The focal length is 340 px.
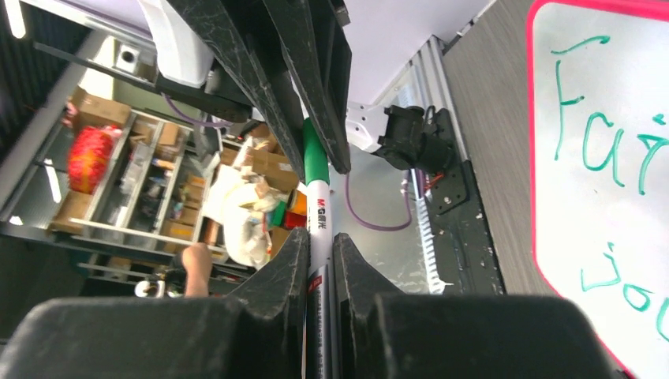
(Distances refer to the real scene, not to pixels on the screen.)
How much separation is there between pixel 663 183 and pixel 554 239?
0.150m

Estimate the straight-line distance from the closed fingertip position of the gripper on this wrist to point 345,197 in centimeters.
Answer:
73.7

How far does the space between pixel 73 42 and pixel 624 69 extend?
4.948 metres

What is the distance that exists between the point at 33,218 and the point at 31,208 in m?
0.105

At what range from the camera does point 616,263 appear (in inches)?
9.56

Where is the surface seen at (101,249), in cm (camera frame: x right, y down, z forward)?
(-251.2, 60.5, 371.5)

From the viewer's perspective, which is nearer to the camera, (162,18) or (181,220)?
(162,18)

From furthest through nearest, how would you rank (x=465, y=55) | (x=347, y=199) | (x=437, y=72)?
(x=347, y=199) > (x=437, y=72) > (x=465, y=55)

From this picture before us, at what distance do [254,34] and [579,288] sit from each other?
34.2cm

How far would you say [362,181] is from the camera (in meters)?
0.853

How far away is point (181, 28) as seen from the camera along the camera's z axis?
13.12 inches

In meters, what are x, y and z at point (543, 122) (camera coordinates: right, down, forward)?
(0.161, -0.054, 0.256)

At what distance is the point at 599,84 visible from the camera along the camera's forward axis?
7.47 inches

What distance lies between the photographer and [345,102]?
18.6 cm

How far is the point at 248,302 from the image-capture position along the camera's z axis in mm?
72

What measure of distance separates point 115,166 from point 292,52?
4.419 m

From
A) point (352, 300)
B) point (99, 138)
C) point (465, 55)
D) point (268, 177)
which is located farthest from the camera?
point (99, 138)

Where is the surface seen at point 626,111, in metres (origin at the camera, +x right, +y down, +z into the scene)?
(0.158, -0.044, 0.180)

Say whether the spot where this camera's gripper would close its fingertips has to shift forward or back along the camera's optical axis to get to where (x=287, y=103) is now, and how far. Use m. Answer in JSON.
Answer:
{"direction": "forward", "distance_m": 0.019}

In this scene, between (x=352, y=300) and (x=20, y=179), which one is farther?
(x=20, y=179)

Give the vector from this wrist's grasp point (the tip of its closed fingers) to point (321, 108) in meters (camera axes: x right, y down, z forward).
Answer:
(-0.001, -0.057, 0.005)

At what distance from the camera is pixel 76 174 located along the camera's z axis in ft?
11.628

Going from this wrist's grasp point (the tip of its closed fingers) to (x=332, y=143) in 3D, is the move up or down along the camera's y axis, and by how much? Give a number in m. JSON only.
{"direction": "up", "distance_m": 0.042}

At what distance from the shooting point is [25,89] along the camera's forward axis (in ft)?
11.515

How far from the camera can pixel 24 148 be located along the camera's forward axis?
3.538 metres

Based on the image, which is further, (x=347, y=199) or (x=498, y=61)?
(x=347, y=199)

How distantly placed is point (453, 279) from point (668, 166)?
372 mm
